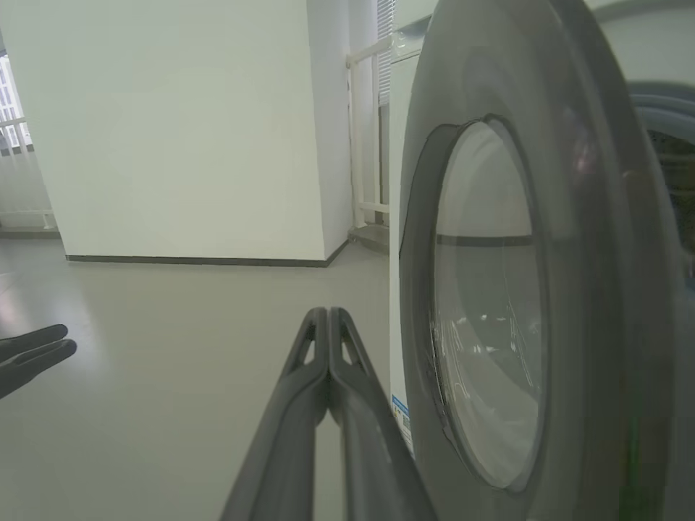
Out of the spot at pixel (61, 483) and the spot at pixel (266, 240), closest to the camera is the spot at pixel (61, 483).
The camera is separated from the spot at pixel (86, 456) by 0.7 m.
Looking through the camera, the spot at pixel (204, 383) is about 1.0 m away.
